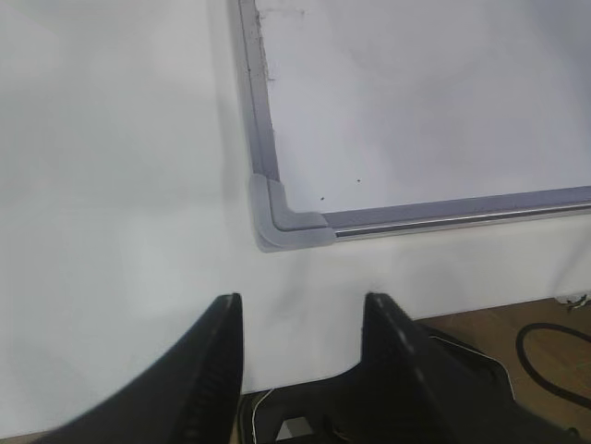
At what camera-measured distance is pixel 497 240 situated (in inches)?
12.07

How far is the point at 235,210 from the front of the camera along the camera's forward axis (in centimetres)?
28.6

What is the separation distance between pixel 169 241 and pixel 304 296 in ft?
0.291

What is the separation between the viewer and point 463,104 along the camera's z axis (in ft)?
1.045

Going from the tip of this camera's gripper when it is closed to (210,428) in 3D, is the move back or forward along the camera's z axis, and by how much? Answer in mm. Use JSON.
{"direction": "back", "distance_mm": 37}

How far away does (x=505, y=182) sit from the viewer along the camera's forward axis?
308mm

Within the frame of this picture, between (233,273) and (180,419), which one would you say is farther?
(233,273)

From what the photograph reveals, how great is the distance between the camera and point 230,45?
12.33 inches

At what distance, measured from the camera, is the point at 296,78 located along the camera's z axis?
305 mm

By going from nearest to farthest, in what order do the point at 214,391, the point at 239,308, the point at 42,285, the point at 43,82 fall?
the point at 214,391
the point at 239,308
the point at 42,285
the point at 43,82

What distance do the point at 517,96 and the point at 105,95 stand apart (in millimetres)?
282

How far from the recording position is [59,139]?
0.926 ft

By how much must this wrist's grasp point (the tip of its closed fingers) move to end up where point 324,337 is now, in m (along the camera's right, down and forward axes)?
(0.015, 0.047, 0.155)

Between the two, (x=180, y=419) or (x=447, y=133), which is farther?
(x=447, y=133)

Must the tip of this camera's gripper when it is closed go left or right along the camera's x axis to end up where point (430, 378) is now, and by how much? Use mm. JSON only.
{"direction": "right", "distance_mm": 21}

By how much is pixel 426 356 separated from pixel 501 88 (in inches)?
11.52

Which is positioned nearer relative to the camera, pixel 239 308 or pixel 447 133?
pixel 239 308

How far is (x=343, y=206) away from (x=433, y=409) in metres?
0.221

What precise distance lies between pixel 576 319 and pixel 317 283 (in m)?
0.203

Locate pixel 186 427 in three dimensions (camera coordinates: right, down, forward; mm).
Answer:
(-16, 32, 66)

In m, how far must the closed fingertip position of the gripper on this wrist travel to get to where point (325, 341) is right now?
0.163

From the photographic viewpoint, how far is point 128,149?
28.7cm

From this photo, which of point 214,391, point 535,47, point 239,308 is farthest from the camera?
point 535,47

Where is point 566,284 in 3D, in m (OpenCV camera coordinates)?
(0.182, 0.052, 0.308)

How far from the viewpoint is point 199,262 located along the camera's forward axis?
0.276 meters

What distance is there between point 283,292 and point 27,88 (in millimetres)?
205

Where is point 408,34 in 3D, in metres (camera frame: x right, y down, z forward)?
(0.080, -0.122, 0.326)
